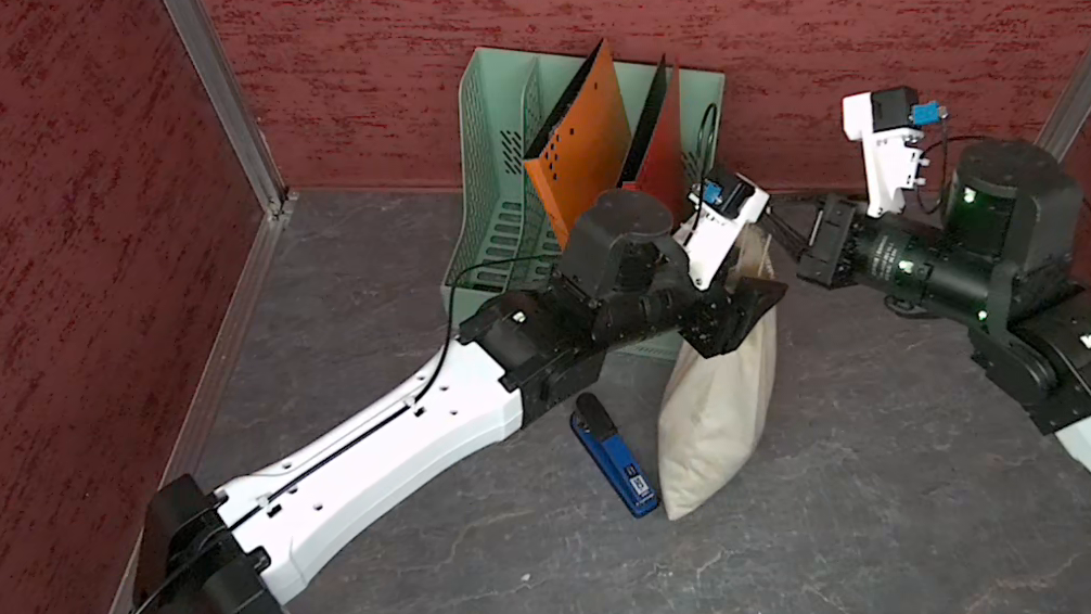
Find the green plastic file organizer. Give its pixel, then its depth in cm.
(505, 100), 105.0 cm
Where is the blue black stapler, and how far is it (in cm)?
(611, 452), 91.3 cm
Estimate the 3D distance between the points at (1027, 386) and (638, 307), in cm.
26.3
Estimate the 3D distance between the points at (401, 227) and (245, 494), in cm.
79.6
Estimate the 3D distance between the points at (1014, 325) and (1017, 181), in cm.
8.7
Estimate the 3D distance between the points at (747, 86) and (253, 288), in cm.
77.8
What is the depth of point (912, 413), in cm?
99.6
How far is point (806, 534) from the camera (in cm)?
89.8
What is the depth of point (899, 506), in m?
0.92
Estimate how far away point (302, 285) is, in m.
1.13
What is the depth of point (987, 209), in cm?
46.8
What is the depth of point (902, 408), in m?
1.00
